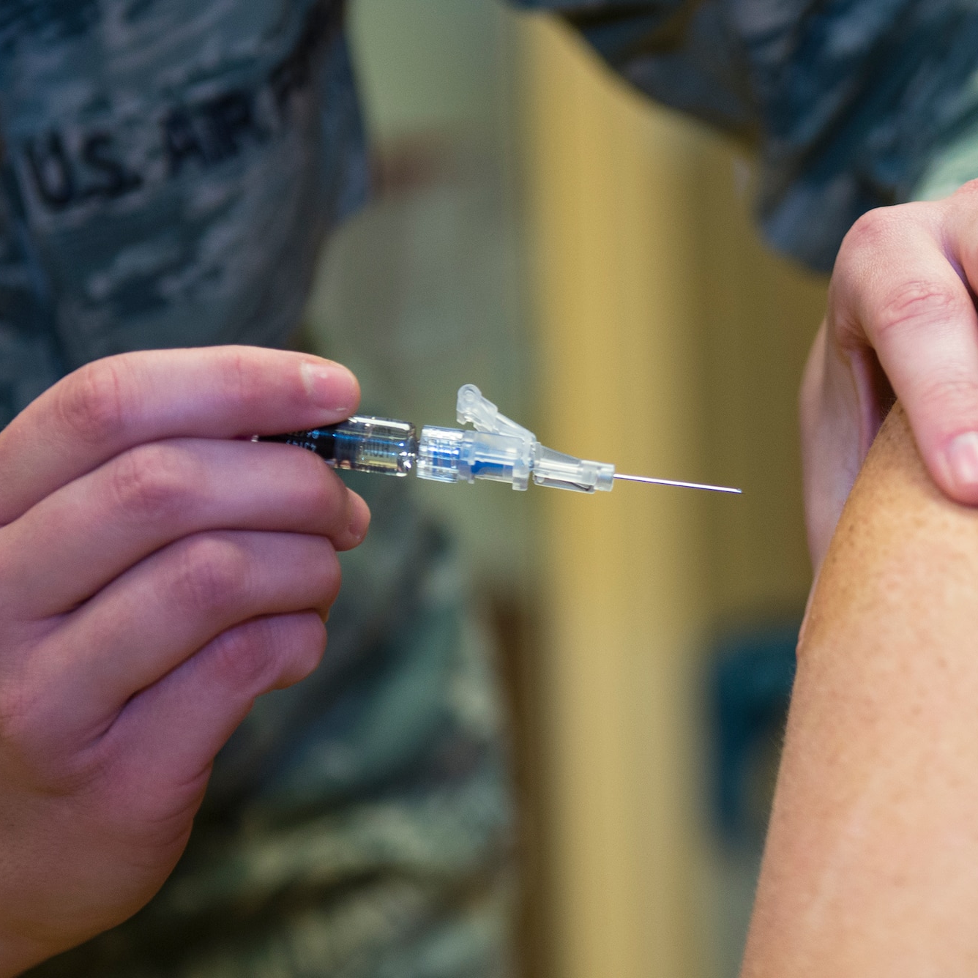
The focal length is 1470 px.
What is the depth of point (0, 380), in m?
0.384
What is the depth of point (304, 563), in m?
0.281
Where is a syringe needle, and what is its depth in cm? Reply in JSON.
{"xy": [676, 483], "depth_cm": 29.3}
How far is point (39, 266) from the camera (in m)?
0.385
